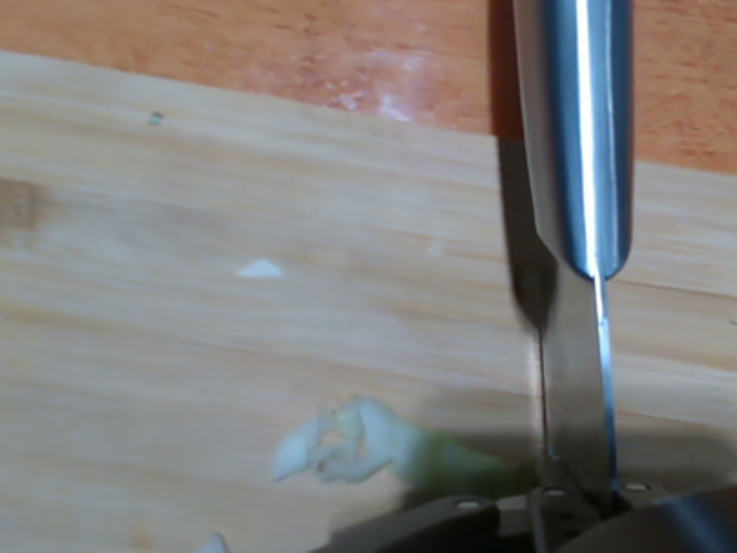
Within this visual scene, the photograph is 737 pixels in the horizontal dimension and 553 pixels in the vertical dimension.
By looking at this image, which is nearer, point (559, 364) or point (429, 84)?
point (559, 364)

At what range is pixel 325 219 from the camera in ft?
0.790

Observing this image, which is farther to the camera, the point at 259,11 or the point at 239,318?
the point at 259,11

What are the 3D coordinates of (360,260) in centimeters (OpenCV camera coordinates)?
(-0.2, -0.5, 24.0)

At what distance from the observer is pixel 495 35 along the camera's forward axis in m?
0.259

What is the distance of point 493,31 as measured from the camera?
259mm

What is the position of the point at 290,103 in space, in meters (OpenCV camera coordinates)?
(-0.022, -0.051, 0.243)

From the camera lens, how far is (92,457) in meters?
0.240

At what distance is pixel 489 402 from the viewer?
235 mm

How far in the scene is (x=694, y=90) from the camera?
25.6cm

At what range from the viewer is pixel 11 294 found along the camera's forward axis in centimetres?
24.4

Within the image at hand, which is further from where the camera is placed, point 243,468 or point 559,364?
point 243,468

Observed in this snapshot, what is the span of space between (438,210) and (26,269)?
119mm

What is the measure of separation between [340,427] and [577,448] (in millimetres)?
80

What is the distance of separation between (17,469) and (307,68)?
145 mm

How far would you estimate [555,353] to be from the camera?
0.644 feet

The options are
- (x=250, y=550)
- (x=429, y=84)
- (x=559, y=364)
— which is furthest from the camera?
(x=429, y=84)

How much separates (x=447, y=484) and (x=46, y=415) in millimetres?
116

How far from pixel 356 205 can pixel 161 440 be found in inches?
3.43

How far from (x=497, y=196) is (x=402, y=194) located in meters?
0.028

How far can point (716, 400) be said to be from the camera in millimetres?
234

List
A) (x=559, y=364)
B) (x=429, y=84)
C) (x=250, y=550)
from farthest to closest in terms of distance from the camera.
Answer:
(x=429, y=84), (x=250, y=550), (x=559, y=364)

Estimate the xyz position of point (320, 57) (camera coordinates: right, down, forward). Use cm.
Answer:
(-1.5, -6.8, 26.0)
